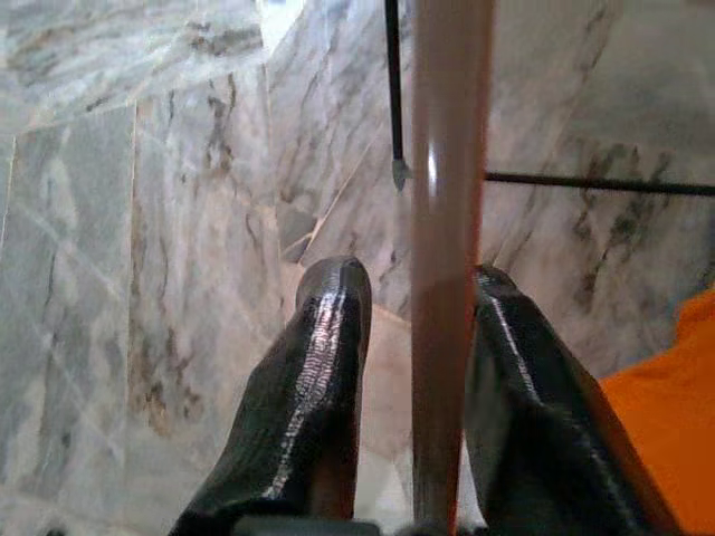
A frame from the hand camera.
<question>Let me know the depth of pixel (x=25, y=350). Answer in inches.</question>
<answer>35.2 inches</answer>
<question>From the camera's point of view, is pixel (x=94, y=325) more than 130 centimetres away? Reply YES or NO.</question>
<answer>NO</answer>
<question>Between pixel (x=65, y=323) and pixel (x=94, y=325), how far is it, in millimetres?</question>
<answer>66 millimetres</answer>
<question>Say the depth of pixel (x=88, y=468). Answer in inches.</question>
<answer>31.9 inches</answer>
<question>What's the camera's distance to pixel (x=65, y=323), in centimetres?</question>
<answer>89.4 centimetres</answer>
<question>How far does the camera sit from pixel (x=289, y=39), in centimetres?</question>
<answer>98.4 centimetres</answer>
